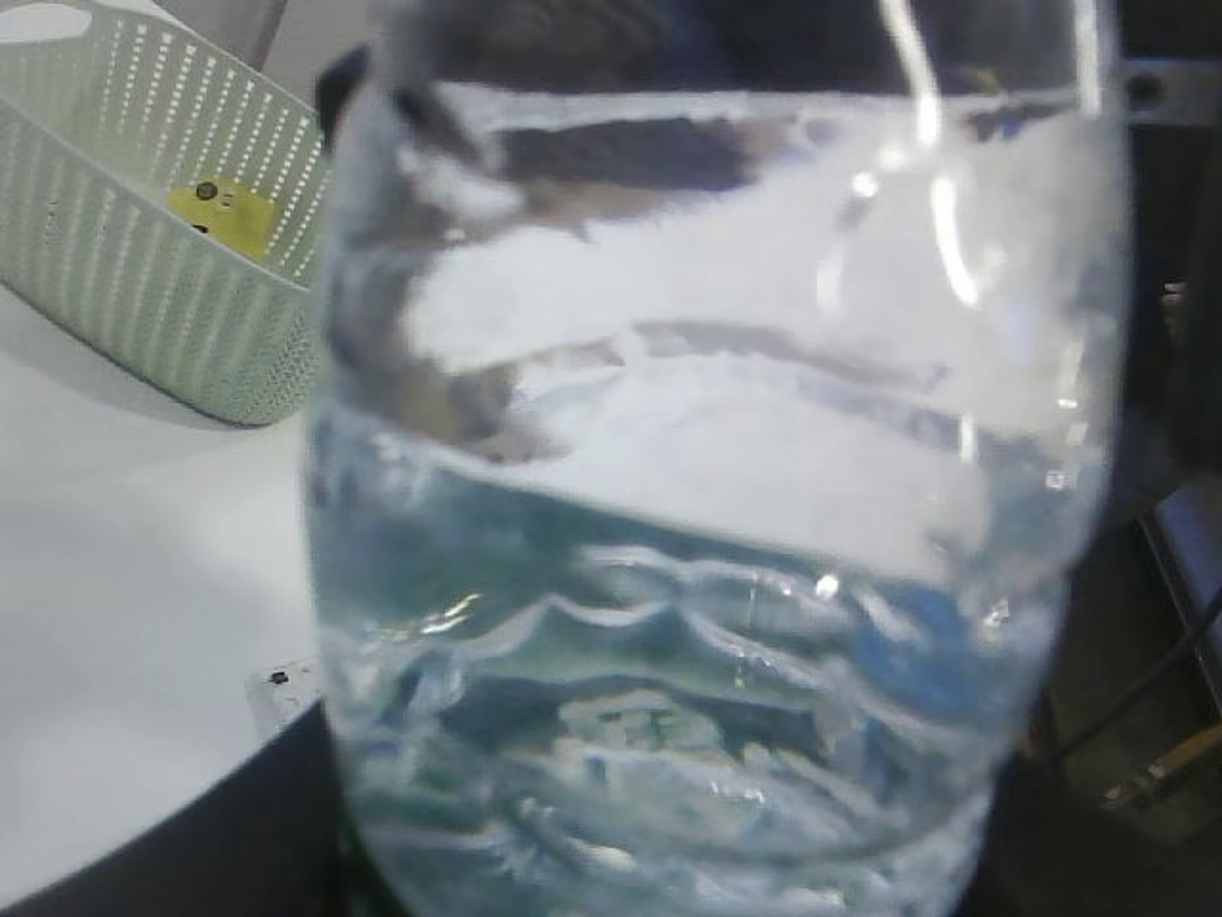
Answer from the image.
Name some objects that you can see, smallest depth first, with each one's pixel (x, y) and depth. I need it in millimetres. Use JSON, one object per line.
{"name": "light green plastic basket", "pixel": [96, 127], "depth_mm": 491}
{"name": "yellow toy", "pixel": [239, 218], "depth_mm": 516}

